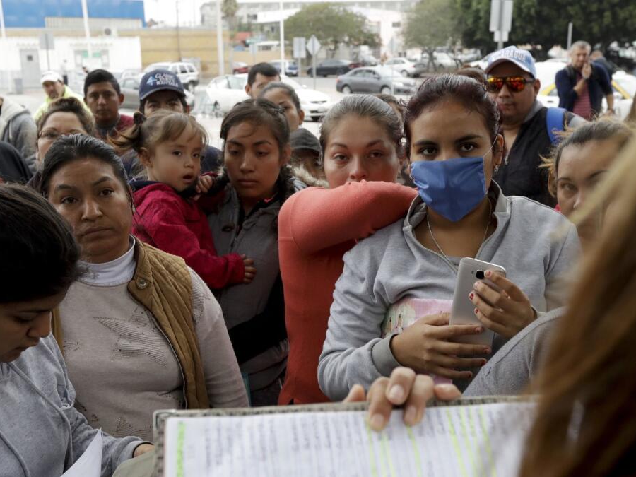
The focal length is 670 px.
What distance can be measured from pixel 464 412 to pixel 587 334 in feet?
1.68

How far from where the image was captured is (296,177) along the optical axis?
11.4 feet

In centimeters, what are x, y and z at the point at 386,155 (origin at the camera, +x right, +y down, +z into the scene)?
(28, -34, 273)

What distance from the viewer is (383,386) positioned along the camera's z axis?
101 cm

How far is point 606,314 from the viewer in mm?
536

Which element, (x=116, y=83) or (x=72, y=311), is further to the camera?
(x=116, y=83)

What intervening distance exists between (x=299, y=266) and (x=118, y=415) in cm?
76

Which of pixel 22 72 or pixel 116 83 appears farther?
pixel 22 72

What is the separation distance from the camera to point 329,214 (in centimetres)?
204

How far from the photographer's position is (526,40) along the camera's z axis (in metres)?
32.9

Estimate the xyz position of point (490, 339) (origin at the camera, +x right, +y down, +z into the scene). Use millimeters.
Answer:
(443, 260, 1727)

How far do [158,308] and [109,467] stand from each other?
0.53 meters

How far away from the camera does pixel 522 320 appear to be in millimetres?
1608

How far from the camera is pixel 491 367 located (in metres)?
1.47

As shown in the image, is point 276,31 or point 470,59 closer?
point 470,59

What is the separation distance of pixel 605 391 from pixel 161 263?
195 cm

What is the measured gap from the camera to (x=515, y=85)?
13.9ft

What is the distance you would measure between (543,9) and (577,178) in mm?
32596

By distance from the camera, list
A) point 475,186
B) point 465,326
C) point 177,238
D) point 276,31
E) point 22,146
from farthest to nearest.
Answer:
1. point 276,31
2. point 22,146
3. point 177,238
4. point 475,186
5. point 465,326

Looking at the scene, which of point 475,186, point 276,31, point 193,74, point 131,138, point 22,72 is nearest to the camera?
point 475,186

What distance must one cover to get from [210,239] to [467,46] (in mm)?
34937

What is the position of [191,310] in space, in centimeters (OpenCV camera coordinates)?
(-43, 25, 227)

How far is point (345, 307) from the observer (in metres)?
1.94
